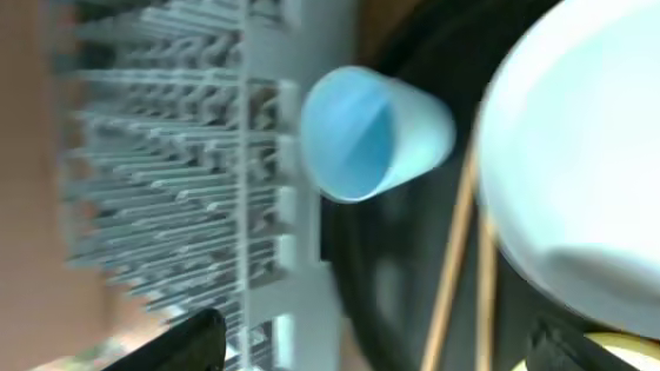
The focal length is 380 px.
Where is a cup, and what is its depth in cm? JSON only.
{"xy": [378, 126], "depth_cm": 26.6}
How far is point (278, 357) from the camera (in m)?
0.33
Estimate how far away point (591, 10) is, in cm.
20.3
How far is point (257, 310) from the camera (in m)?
0.30
